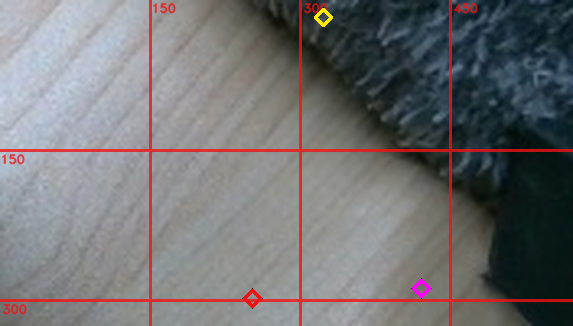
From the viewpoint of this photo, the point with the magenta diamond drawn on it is one hundred six millimetres away.
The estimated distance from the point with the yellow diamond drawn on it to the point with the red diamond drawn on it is forty-two millimetres.
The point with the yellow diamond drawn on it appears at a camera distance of one hundred six millimetres.
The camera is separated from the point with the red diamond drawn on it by one hundred millimetres.
